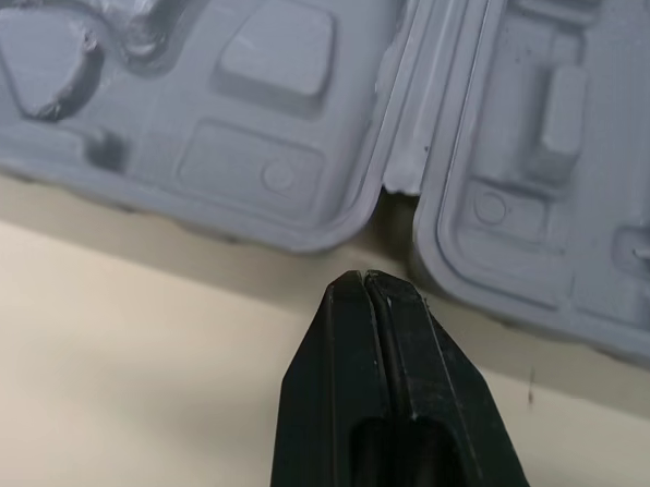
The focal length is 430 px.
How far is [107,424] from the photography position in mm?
92

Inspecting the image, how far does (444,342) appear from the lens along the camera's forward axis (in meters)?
0.07

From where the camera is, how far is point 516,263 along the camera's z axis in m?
0.08

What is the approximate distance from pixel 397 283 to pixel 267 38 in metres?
0.07

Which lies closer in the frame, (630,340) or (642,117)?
(630,340)

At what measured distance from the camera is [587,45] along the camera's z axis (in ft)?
0.37

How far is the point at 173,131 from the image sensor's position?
101 mm

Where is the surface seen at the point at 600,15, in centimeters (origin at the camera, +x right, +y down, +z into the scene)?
(7.4, -6.2, 11.4)

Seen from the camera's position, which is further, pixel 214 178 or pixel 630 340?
pixel 214 178

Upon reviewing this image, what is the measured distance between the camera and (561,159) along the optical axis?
9.9cm

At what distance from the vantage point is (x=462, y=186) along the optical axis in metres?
0.09

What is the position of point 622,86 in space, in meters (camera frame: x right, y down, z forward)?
(0.077, -0.041, 0.110)

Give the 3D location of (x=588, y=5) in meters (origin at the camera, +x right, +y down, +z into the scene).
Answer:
(0.071, -0.064, 0.114)

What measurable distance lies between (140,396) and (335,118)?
0.08 meters

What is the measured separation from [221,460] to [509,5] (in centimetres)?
13.3

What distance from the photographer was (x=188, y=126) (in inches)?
4.00

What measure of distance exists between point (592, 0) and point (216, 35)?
10.0 centimetres

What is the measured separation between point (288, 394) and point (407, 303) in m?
0.03

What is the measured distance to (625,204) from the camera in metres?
0.10

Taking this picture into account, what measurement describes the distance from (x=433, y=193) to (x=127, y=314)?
0.07m
